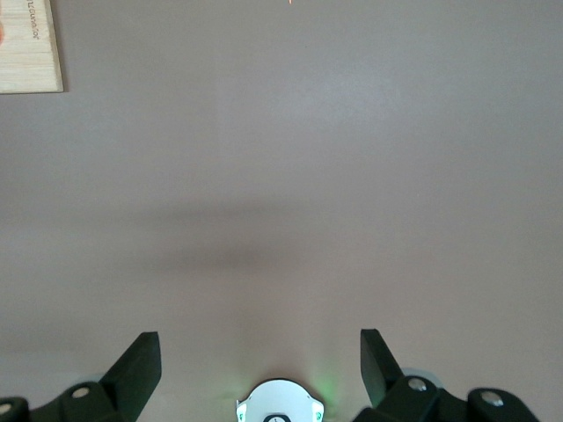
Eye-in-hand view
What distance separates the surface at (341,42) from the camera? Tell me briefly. 0.583 metres from the camera.
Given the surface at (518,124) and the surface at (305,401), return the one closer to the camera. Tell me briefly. I'd say the surface at (518,124).
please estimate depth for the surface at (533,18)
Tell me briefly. 0.567 metres or so.
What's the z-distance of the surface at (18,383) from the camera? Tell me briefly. Its depth is about 0.751 metres.
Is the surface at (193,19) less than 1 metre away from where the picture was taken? Yes.
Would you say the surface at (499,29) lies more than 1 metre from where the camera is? No.
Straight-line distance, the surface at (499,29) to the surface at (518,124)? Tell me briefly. Roughly 0.166 metres in a straight line.
